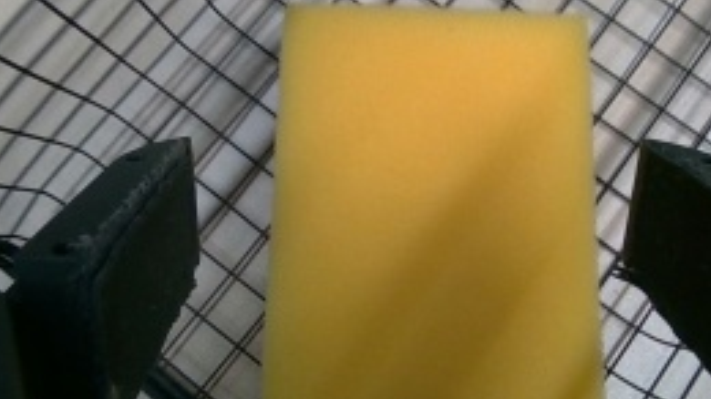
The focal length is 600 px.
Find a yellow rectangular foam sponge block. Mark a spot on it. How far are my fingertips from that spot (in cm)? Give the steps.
Where the fingertips would meet: at (411, 173), depth: about 11.4 cm
Yellow rectangular foam sponge block: at (436, 359), depth: about 11.6 cm
Ahead = object depth - fingertip depth = 11.6 - 11.4 = 0.2 cm
Right of the fingertips: about 0.5 cm
Down from the fingertips: about 3.7 cm
Straight-line distance = sqrt(ahead^2 + right^2 + down^2) = sqrt(0.2^2 + 0.5^2 + 3.7^2) = 3.7 cm
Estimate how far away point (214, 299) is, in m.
0.15
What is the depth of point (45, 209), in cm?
15.5
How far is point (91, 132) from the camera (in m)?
0.16
